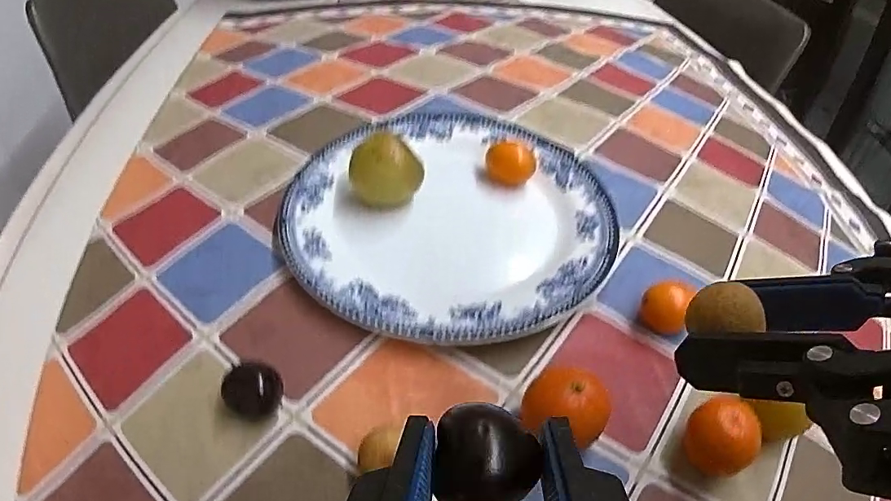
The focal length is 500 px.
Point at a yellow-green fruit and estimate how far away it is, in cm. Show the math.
Pixel: (385, 171)
Edge pixels: (358, 198), (409, 147)
Size in pixels = √((409 − 358)² + (198 − 147)²) = 72 px
Physical size ≈ 4.5 cm
Distance = focal length × physical size / size in pixels = 500 × 4.5 / 72 = 31.2 cm
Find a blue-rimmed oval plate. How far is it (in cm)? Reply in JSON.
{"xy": [476, 260], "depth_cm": 30.1}
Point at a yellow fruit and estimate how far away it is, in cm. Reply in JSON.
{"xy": [779, 418], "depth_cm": 22.3}
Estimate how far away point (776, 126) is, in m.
0.521
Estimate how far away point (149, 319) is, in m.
0.248
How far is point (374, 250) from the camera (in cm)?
29.6
